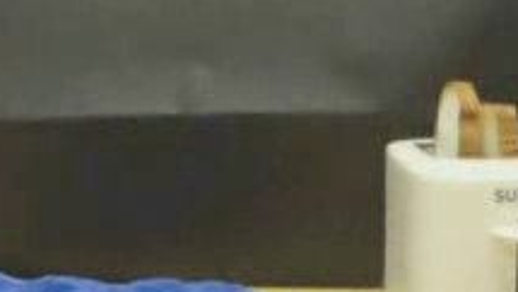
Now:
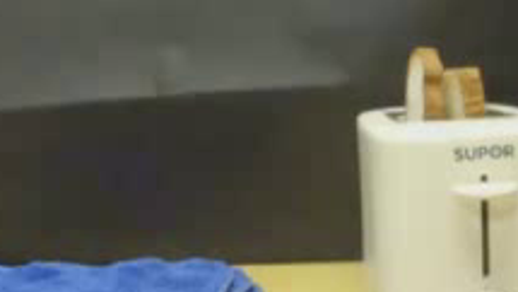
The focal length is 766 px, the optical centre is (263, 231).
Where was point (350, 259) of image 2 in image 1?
[370, 287]
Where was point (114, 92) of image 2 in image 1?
[137, 107]
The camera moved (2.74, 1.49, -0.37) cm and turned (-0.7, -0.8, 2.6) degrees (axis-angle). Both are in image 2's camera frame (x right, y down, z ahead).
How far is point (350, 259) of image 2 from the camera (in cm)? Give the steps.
In image 1: (370, 287)
Lens distortion: too large to triangulate
Depth: about 71.0 cm
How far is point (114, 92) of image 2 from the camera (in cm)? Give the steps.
In image 1: (137, 107)
Lens distortion: too large to triangulate
Depth: about 71.7 cm
